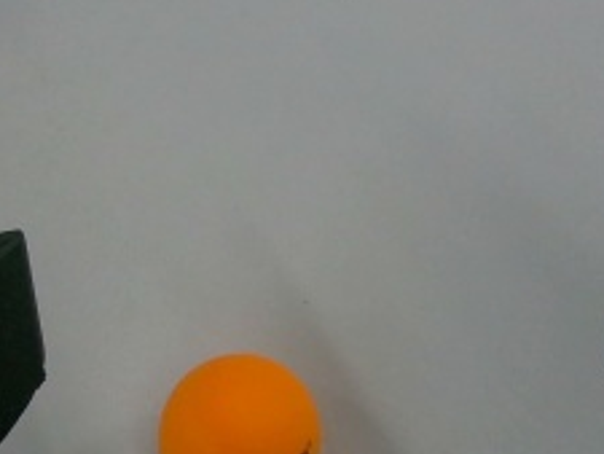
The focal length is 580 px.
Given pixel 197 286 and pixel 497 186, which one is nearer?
pixel 197 286

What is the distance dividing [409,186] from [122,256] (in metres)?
0.101

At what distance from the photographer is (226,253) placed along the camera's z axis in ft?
0.627

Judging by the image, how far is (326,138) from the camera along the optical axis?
218mm

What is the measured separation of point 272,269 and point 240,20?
0.394 feet

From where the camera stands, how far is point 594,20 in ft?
0.848

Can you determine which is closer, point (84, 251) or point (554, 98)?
point (84, 251)

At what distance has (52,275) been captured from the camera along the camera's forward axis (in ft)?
0.606

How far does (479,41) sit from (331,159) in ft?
0.294

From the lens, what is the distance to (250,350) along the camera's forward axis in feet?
0.573

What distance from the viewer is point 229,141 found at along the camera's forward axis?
21.6cm

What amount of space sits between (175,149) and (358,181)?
0.067 metres

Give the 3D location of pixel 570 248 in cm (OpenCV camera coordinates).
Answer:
(8.9, 0.7, 19.5)

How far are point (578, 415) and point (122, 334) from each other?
0.136 m

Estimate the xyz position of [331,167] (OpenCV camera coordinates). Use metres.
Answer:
(0.010, -0.021, 0.210)

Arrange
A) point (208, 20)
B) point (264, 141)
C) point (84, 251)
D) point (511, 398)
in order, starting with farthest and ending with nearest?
point (208, 20) > point (264, 141) > point (84, 251) > point (511, 398)

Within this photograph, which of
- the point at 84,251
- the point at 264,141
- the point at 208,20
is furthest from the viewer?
the point at 208,20

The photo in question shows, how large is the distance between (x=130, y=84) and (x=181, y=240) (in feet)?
0.246

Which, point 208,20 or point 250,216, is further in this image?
point 208,20

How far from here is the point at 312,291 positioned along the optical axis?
0.185m

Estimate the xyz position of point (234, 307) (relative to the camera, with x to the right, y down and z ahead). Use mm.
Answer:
(-21, 25, 182)

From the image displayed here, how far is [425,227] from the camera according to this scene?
0.199 m

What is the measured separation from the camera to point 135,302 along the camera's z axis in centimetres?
18.1
